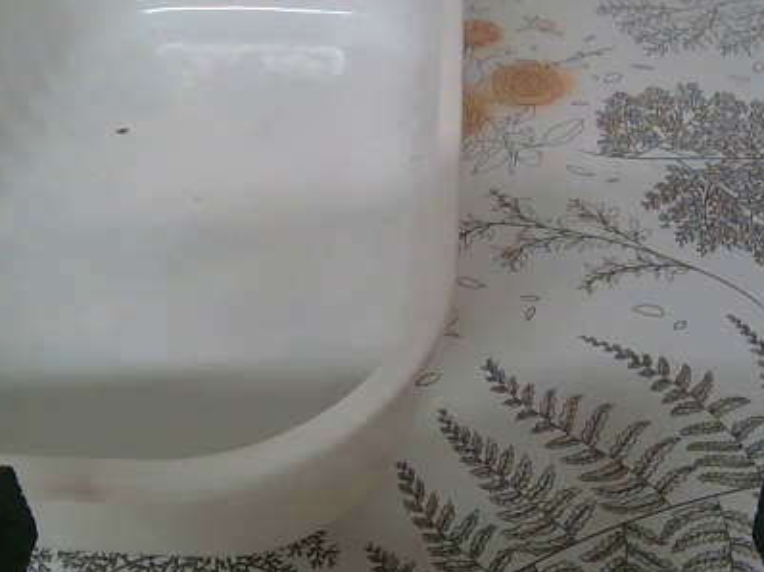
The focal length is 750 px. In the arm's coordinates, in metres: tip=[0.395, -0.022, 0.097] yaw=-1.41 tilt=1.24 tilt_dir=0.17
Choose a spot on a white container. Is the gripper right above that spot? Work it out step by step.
White container: at (152, 175)
Going straight down, the gripper lands: below the picture
Offset right in the picture ≈ -0.081 m
Offset up in the picture ≈ 0.149 m
Picture right, in the arm's axes = (cos(yaw), sin(yaw)) = (cos(-1.41), sin(-1.41)) = (0.160, -0.987)
Picture up, in the arm's axes = (-sin(yaw), cos(yaw)) = (0.987, 0.160)
Move = offset right · picture right + offset up · picture up = -0.081 · (0.160, -0.987) + 0.149 · (0.987, 0.160) = (0.134, 0.104) m
Target = tip + move = (0.395, -0.022) + (0.134, 0.104) = (0.529, 0.082) m
Length of the move = √(0.134² + 0.104²) = 0.170 m
Lined up (within 0.02 m)? 0.170 ≥ 0.02, so no
